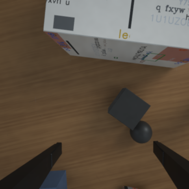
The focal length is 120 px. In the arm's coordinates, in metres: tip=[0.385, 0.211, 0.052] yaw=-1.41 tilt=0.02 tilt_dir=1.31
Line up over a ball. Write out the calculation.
Ball: pixel (142, 132)
Spot straight below the gripper: (108, 124)
Gap right in the picture ~ 0.056 m
Gap up in the picture ~ -0.003 m
Picture right, in the arm's axes = (cos(yaw), sin(yaw)) = (cos(-1.41), sin(-1.41)) = (0.160, -0.987)
Picture up, in the arm's axes = (-sin(yaw), cos(yaw)) = (0.987, 0.160)
Move = gap right * picture right + gap up * picture up = 0.056 * (0.160, -0.987) + (-0.003) * (0.987, 0.160) = (0.006, -0.056) m
Target = tip + move = (0.385, 0.211) + (0.006, -0.056) = (0.391, 0.155) m
Distance to move = sqrt(0.006**2 + (-0.056)**2) = 0.056 m
Already lined up (within 0.02 m)? 0.056 >= 0.02, so no
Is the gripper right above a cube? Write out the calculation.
Cube: pixel (128, 108)
Spot straight below the gripper: (108, 124)
Gap right in the picture ~ 0.032 m
Gap up in the picture ~ 0.039 m
Picture right, in the arm's axes = (cos(yaw), sin(yaw)) = (cos(-1.41), sin(-1.41)) = (0.160, -0.987)
Picture up, in the arm's axes = (-sin(yaw), cos(yaw)) = (0.987, 0.160)
Move = gap right * picture right + gap up * picture up = 0.032 * (0.160, -0.987) + 0.039 * (0.987, 0.160) = (0.044, -0.025) m
Target = tip + move = (0.385, 0.211) + (0.044, -0.025) = (0.429, 0.186) m
Distance to move = sqrt(0.044**2 + (-0.025)**2) = 0.051 m
Lined up (within 0.02 m)? 0.051 >= 0.02, so no
